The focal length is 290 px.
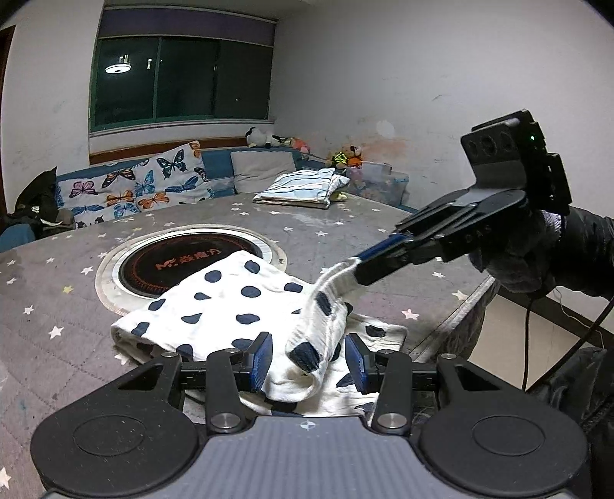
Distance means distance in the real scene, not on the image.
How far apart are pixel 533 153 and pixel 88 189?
2.104m

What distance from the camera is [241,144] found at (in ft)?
8.469

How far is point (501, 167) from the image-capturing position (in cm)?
19.2

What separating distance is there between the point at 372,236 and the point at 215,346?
43.5 centimetres

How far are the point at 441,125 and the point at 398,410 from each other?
6.978 feet

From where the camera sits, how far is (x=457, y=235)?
0.165 m

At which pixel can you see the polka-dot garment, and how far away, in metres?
(230, 303), 0.271 metres

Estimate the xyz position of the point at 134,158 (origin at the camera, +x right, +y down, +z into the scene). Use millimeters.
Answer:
(-1462, -929, 1940)

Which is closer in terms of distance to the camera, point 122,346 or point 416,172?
point 122,346

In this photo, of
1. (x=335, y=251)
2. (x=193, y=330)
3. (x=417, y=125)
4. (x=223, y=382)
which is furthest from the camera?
(x=417, y=125)

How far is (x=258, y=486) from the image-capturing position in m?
0.040

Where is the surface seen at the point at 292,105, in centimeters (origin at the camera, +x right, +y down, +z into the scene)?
(-16.9, -175.4, 270.2)

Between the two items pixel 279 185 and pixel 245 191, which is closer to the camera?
pixel 279 185

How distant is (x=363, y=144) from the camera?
2.226m

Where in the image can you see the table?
[58, 299]

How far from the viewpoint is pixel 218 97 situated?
101.58 inches

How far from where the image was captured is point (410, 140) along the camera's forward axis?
189.7cm

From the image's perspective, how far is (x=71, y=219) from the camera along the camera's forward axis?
121.1cm

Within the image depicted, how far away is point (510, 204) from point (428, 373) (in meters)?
0.141
